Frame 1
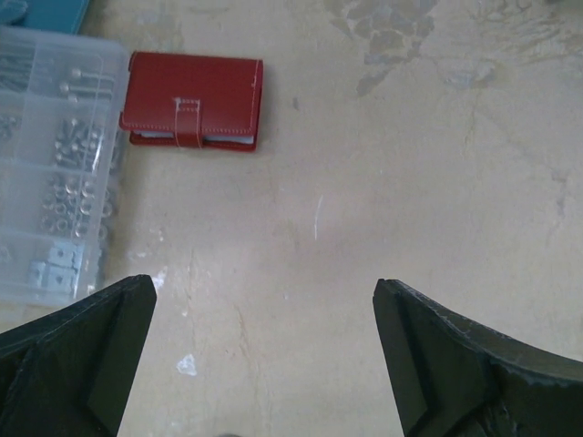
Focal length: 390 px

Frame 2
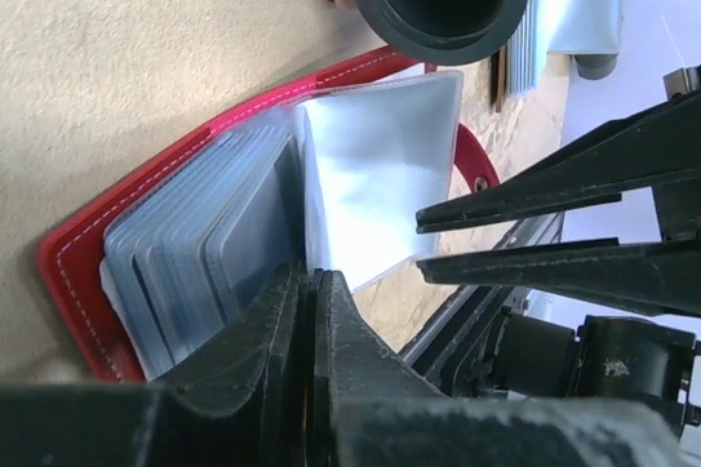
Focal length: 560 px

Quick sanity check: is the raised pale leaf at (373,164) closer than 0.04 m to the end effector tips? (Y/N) N
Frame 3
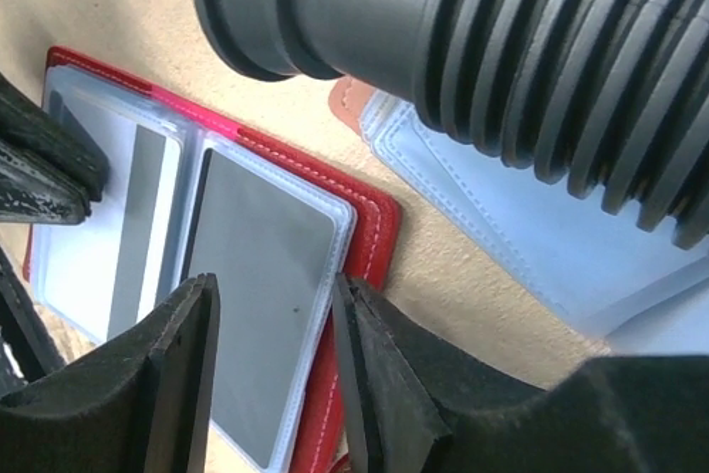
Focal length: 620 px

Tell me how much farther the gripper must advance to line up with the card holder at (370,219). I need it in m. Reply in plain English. Only counting the approach direction, the card holder at (370,219) is forward of the fingertip plane by 0.021 m.
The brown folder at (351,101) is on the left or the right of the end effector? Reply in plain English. Relative to the gripper, the brown folder at (351,101) is on the right.
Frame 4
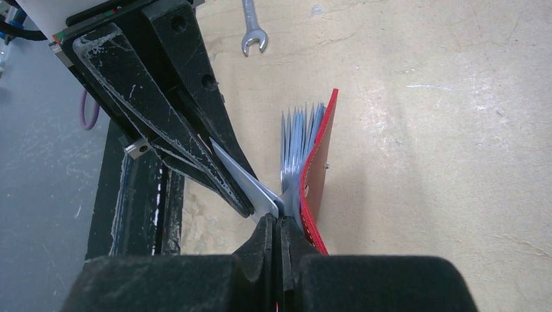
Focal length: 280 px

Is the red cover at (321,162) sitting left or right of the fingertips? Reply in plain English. The side of the gripper that the red cover at (321,162) is on is the right.
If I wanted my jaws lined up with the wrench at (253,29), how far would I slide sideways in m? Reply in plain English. Seen from the wrist camera, the wrench at (253,29) is offset from the fingertips by 0.029 m to the left.
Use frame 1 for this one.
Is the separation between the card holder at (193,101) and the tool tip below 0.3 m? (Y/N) Y
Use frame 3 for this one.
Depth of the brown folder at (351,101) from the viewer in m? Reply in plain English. The camera is separated from the brown folder at (351,101) by 0.157 m.
